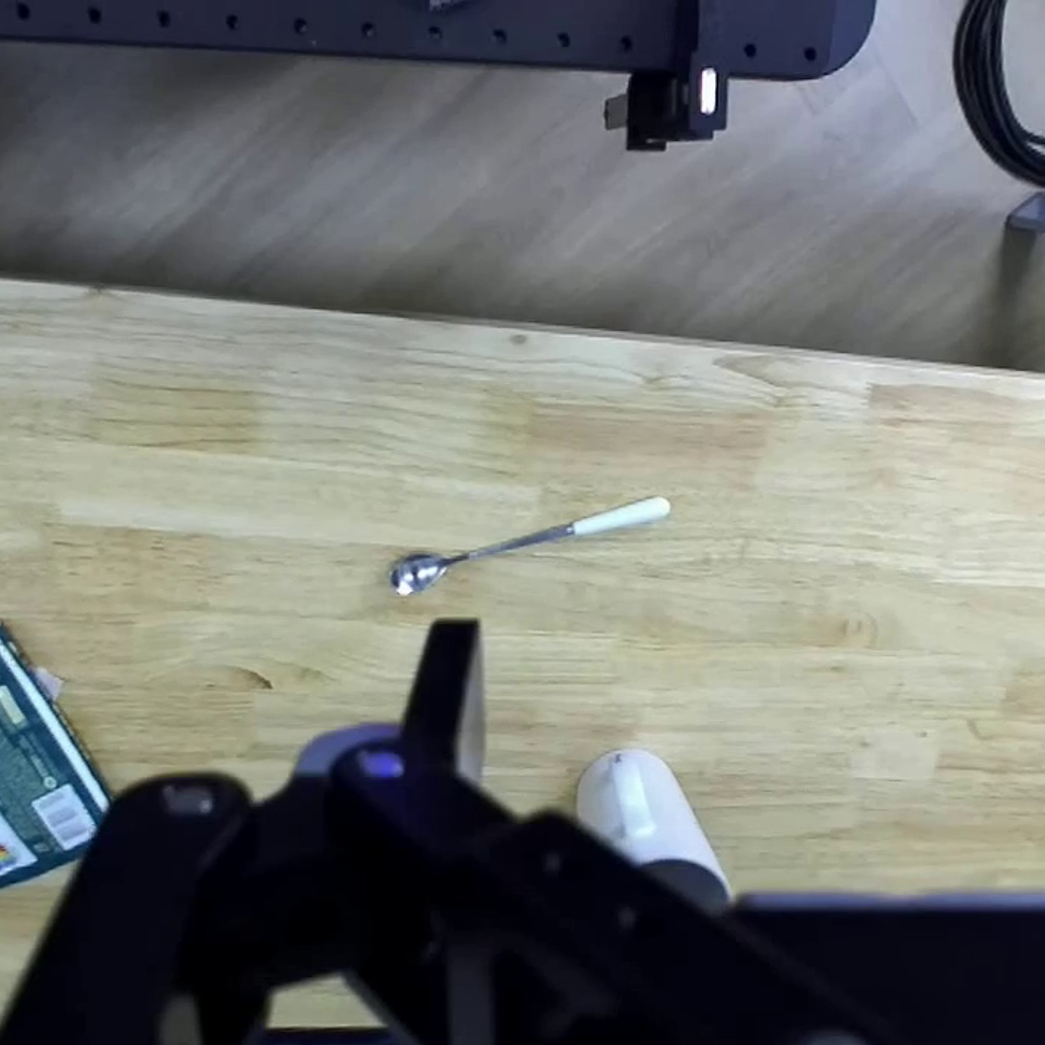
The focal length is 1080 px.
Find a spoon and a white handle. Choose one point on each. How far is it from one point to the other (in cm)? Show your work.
Spoon: at (417, 568), depth ≈ 66.2 cm
White handle: at (639, 512), depth ≈ 66.7 cm
Gap across the image ≈ 14.1 cm
Depth gap = 66.7 − 66.2 = 0.5 cm
Distance = √(gap across the image² + depth gap²) = √(14.1² + 0.5²) = 14.1 cm
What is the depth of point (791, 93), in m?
1.28
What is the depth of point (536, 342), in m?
0.63
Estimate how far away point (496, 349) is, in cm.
62.7
